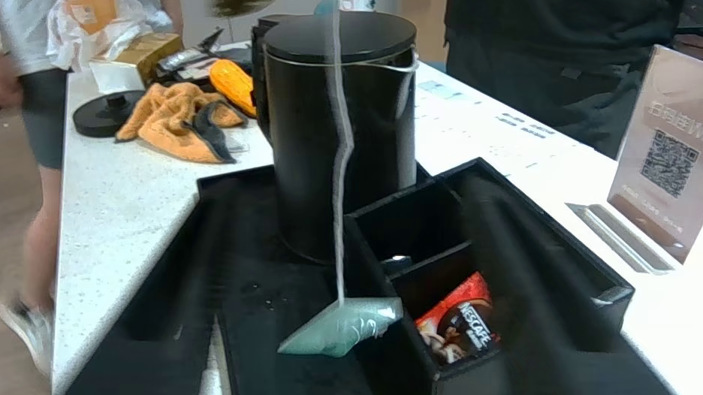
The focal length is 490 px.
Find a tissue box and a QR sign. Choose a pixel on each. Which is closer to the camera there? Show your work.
Tissue box: pixel (122, 72), depth ≈ 79.2 cm
QR sign: pixel (674, 156), depth ≈ 38.6 cm
Comparison: 38.6 < 79.2
Closer to the camera: QR sign
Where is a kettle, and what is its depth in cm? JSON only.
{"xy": [376, 34], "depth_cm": 36.1}
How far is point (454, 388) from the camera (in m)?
0.267
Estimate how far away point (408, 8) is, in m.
2.463
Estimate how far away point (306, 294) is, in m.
0.406
